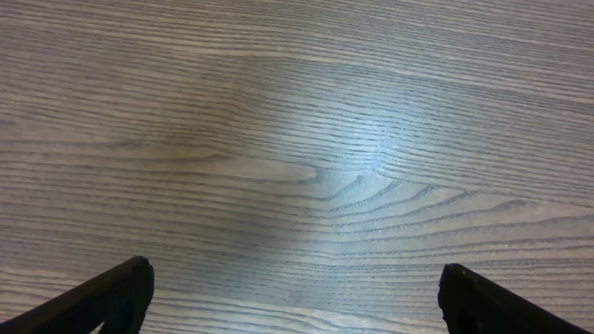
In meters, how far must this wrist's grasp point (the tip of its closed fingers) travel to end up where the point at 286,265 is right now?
0.172

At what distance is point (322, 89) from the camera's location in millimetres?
252

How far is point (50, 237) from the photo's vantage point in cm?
24.9

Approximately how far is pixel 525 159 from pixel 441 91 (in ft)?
0.318

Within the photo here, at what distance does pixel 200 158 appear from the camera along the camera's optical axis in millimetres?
251

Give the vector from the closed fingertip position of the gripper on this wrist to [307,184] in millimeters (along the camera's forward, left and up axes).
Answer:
(160, -9, 20)

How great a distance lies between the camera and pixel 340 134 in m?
0.254

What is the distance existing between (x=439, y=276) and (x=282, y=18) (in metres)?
0.260

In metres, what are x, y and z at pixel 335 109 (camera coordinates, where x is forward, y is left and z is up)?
(0.253, -0.032, 0.049)

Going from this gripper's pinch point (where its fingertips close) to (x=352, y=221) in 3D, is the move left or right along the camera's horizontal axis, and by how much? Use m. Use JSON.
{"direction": "right", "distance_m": 0.048}

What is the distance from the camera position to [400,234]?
0.261 meters

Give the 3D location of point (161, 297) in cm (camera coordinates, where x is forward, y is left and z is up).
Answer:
(25.6, 11.6, -11.1)

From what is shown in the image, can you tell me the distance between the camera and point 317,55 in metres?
0.250

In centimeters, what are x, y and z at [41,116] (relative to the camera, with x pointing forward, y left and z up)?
(24.4, 21.0, 4.2)

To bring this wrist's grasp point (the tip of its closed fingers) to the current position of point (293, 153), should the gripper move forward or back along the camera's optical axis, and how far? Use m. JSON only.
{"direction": "forward", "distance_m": 0.158}

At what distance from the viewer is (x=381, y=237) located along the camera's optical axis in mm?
261

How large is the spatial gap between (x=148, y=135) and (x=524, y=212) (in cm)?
33.2

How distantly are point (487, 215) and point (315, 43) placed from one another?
212 millimetres

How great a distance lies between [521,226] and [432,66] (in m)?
0.163

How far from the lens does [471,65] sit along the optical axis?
0.839ft

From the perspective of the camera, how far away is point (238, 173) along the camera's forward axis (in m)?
0.253

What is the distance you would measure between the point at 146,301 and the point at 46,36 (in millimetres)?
261
